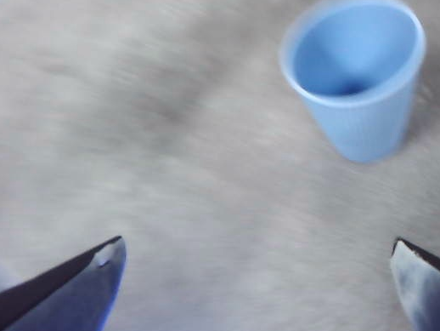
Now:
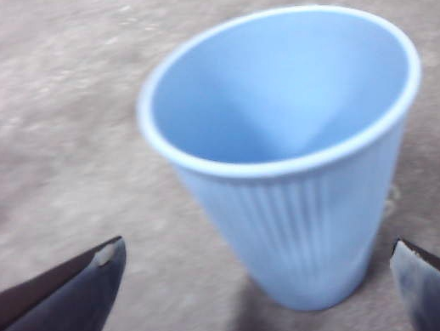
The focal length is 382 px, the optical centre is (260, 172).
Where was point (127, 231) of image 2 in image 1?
[250, 121]
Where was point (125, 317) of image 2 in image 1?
[258, 170]
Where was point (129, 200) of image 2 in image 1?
[247, 101]
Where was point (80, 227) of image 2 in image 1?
[219, 119]
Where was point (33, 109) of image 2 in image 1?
[159, 29]
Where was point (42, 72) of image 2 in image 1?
out of view
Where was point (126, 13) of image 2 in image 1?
out of view
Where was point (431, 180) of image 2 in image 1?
out of view
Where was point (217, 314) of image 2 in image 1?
[311, 168]
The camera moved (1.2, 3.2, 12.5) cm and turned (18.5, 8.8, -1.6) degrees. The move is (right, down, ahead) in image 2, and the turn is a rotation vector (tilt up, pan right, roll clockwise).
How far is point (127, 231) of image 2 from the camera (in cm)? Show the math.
In image 1: (250, 121)
Lens distortion: small
With the camera's turn undone = (250, 121) rotated by (-18.5, -8.8, 1.6) degrees = (189, 245)
Parallax in x = 189 - 127 = 62 px
Pixels from centre = 189 - 260 = -71 px
Depth = (focal length * move right - pixels from centre * move ahead) / parallax = (382 * 1.2 - (-71) * 12.5) / 62 = (458.4 - (-887.5)) / 62 = 1345.9 / 62 = 21.7 cm
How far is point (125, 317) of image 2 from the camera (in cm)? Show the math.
In image 1: (258, 170)
Lens distortion: small
With the camera's turn undone = (258, 170) rotated by (-18.5, -8.8, 1.6) degrees = (195, 298)
Parallax in x = 195 - 125 = 70 px
Pixels from centre = 195 - 260 = -65 px
Depth = (focal length * move right - pixels from centre * move ahead) / parallax = (382 * 1.2 - (-65) * 12.5) / 70 = (458.4 - (-812.5)) / 70 = 1270.9 / 70 = 18.2 cm
